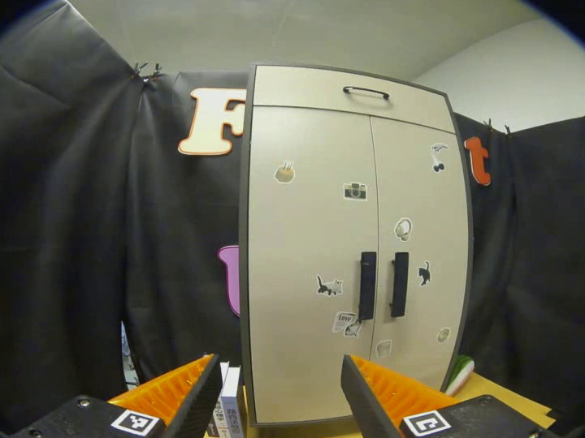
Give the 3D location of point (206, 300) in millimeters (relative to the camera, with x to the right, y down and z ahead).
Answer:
(-284, 302, 785)

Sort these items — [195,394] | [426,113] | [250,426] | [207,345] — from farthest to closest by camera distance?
1. [207,345]
2. [426,113]
3. [250,426]
4. [195,394]

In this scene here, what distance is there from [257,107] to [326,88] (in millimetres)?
167

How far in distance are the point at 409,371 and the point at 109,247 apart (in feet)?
2.876

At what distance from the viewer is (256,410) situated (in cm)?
41.4

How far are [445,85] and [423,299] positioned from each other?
7.793 feet

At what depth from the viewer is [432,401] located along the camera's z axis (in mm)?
73

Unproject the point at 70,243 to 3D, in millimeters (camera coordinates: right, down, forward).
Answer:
(-527, 48, 449)

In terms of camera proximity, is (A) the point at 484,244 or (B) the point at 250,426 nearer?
(B) the point at 250,426

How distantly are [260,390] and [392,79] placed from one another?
0.892 meters

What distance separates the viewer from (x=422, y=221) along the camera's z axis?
0.494 m

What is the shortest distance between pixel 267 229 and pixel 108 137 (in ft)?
2.002

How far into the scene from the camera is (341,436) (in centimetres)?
45.4

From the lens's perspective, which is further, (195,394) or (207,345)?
(207,345)

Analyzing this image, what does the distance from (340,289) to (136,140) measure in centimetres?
83.6

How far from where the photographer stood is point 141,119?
0.775 meters

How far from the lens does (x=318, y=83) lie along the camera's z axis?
0.525 m

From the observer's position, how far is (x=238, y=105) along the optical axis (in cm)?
84.0

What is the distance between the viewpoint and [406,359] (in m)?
0.458

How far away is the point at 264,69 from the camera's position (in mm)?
522

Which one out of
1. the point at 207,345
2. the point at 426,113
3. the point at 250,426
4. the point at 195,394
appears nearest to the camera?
the point at 195,394

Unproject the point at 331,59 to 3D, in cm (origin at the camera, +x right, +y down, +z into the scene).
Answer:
(35.2, -162.9, 189.2)

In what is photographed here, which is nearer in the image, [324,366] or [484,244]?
[324,366]
